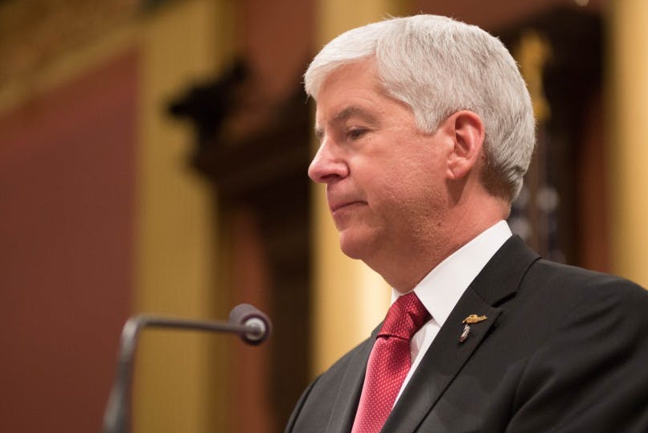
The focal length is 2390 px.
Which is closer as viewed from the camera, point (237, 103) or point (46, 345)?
point (237, 103)

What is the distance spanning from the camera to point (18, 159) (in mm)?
18365

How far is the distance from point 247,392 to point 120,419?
7985 millimetres

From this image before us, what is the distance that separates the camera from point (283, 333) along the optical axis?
1356 centimetres

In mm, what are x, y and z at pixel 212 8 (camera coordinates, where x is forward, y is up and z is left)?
(14896, 1297, 693)

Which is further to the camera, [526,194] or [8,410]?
[8,410]

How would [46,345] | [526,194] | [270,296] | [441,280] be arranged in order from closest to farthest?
1. [441,280]
2. [526,194]
3. [270,296]
4. [46,345]

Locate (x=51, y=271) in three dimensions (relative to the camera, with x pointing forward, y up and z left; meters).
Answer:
(17.18, -0.40, 1.96)

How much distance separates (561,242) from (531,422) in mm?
7401

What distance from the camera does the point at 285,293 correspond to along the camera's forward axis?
13672 millimetres

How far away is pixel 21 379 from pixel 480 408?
1469 centimetres

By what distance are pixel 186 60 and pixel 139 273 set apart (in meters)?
1.44

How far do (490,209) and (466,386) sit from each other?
1.50 feet

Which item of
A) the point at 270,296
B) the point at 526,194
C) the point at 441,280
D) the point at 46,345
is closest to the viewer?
the point at 441,280

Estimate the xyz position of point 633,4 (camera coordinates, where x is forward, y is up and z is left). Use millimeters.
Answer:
(8971, 795, -1157)

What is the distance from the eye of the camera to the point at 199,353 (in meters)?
14.1

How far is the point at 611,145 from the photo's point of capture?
896 centimetres

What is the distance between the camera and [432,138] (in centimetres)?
339

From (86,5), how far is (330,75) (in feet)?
46.4

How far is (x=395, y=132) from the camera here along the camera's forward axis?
341 cm

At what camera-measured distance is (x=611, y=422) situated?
282 cm

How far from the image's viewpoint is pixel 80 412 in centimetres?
1616

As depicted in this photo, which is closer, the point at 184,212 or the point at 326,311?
the point at 326,311
